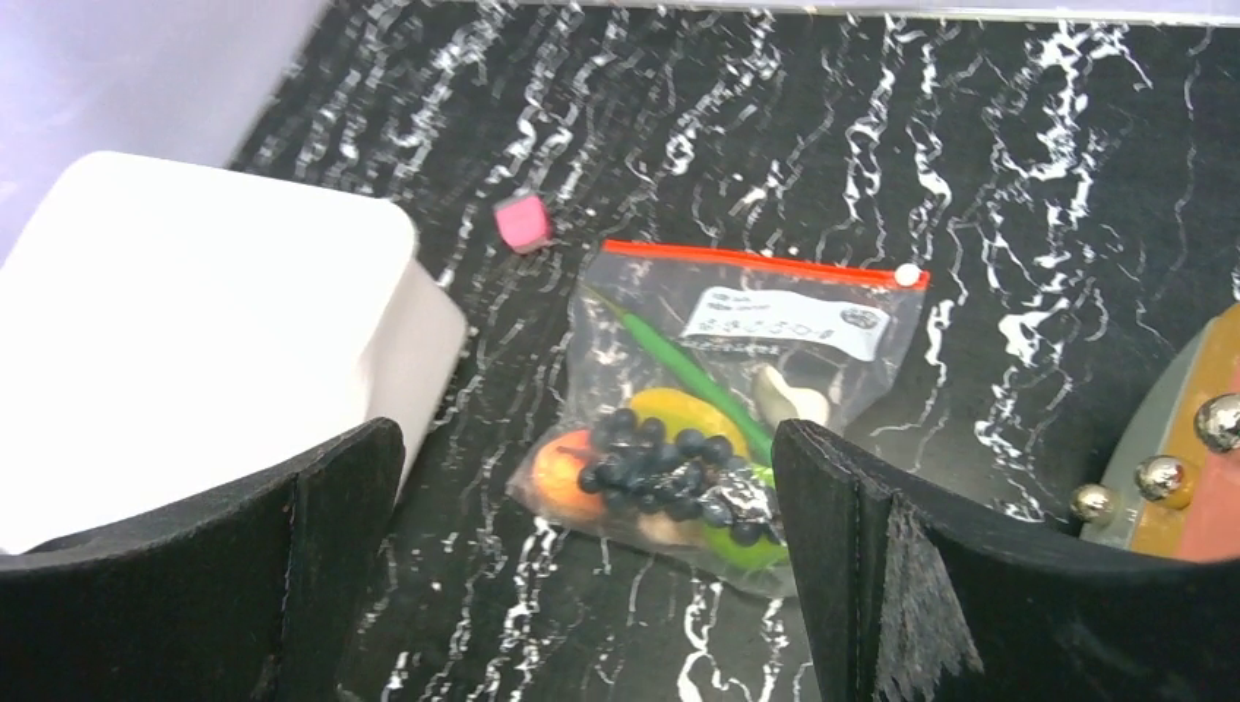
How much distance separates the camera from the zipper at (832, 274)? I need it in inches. Looks like 19.5 inches.
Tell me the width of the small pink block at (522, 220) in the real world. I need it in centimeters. Roughly 4.8 centimeters.
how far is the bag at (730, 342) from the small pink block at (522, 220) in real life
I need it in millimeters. That's roughly 224 millimeters.
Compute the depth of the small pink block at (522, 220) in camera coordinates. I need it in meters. 0.578 meters or so.
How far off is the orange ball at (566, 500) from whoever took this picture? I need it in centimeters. About 43.2 centimeters from the camera.
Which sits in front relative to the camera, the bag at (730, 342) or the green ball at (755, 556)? That's the green ball.
